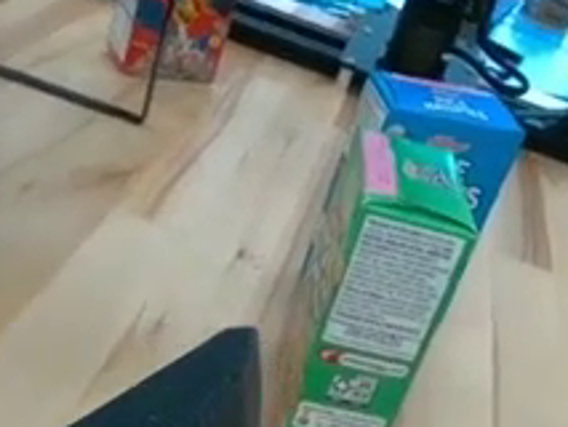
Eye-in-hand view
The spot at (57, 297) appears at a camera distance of 0.40m.
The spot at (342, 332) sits 0.32m from the camera.
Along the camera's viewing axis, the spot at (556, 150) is 0.77m out.
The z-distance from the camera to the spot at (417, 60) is 0.74m.
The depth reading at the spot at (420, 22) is 0.73m.
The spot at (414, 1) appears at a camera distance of 0.73m.
